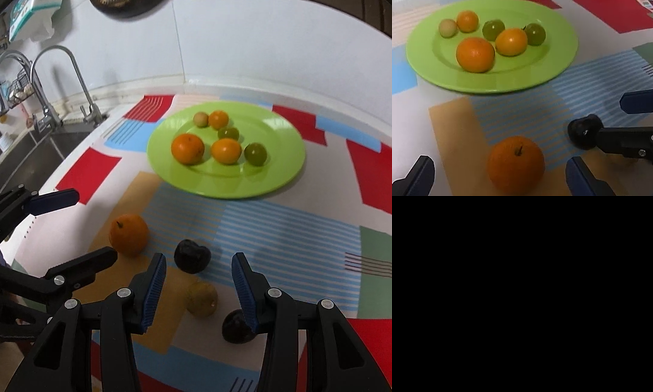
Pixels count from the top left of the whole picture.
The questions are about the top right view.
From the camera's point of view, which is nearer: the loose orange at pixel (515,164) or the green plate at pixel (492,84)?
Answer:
The loose orange.
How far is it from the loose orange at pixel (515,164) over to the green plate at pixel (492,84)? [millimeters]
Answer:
91mm.
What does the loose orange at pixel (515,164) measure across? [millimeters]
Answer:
40mm.
